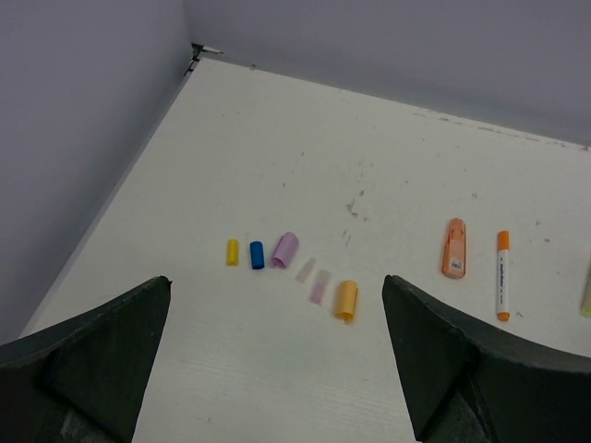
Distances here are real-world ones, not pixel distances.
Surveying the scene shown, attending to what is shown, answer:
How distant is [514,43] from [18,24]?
604mm

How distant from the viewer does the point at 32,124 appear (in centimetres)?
36.4

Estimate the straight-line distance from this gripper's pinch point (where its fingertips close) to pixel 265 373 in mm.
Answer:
252

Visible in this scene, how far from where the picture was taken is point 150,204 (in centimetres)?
45.5

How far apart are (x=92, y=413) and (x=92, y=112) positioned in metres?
0.45

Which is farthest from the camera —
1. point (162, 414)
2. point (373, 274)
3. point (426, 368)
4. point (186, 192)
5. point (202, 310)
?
point (186, 192)

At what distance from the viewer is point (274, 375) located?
363 millimetres

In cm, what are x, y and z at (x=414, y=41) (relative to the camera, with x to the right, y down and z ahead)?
(17.4, -28.0, 54.9)

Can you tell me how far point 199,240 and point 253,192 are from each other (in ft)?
0.31

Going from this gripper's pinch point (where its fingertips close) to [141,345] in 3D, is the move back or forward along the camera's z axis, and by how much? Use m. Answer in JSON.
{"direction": "back", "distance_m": 0.030}

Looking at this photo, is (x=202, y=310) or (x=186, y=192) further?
(x=186, y=192)

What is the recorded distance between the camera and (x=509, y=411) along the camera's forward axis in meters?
0.07

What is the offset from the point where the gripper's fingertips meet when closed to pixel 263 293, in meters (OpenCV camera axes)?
(-0.034, 0.053, 0.259)

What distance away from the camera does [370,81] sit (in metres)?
0.62

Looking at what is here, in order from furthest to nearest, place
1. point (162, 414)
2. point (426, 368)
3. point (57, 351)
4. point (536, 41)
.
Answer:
point (536, 41) → point (162, 414) → point (426, 368) → point (57, 351)

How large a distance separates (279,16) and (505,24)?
1.090 ft

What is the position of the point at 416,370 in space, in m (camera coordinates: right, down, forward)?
(0.036, 0.046, 0.112)

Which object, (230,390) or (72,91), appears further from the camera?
(72,91)

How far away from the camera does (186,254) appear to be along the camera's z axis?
42.4 centimetres

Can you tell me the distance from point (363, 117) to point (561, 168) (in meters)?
0.32

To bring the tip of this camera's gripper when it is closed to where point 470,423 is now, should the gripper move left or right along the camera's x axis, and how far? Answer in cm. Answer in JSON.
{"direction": "right", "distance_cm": 4.6}

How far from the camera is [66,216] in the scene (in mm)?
437

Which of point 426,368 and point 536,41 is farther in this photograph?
point 536,41

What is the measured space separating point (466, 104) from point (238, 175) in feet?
1.34

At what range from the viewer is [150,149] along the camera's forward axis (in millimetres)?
502

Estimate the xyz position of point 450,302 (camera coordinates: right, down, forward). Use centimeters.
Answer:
(17.5, 9.1, 42.0)

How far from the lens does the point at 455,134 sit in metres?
0.57
